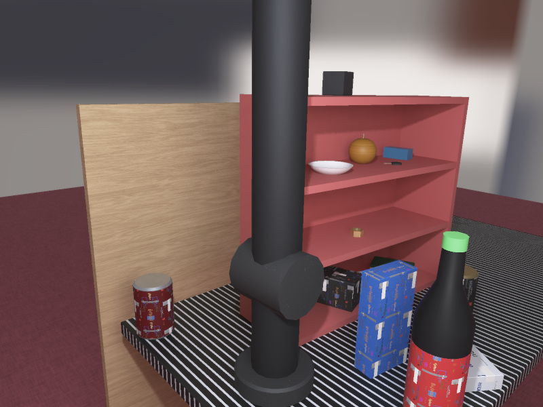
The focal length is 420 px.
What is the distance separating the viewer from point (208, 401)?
2.155 feet

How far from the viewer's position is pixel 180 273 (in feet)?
3.467

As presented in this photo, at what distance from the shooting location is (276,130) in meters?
0.555

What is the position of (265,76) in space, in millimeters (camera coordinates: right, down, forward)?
(-8, -164, 542)

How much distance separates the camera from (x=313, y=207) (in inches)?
38.34

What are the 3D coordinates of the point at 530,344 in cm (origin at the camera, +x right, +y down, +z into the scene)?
(50.5, 27.5, 82.1)

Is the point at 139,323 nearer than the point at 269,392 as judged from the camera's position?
No

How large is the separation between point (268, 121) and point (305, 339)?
453 mm

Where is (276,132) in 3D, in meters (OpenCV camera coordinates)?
(0.007, -0.094, 0.556)

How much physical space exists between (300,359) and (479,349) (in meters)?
0.360

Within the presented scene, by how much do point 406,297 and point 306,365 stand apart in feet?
0.667

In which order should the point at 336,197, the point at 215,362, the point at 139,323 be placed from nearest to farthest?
the point at 215,362 → the point at 139,323 → the point at 336,197

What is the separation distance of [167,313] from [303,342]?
267 millimetres

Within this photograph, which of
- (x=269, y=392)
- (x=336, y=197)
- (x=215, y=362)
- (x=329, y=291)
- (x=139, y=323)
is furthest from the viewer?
(x=336, y=197)

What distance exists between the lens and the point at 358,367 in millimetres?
734

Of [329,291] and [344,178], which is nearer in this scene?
[344,178]

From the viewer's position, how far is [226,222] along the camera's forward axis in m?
1.121

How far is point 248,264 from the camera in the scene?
62.9cm

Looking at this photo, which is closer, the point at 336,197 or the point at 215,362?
the point at 215,362

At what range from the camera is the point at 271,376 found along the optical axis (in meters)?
0.658

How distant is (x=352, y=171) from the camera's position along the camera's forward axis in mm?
854

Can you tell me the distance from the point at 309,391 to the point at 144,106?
2.131 feet

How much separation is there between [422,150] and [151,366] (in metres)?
0.875
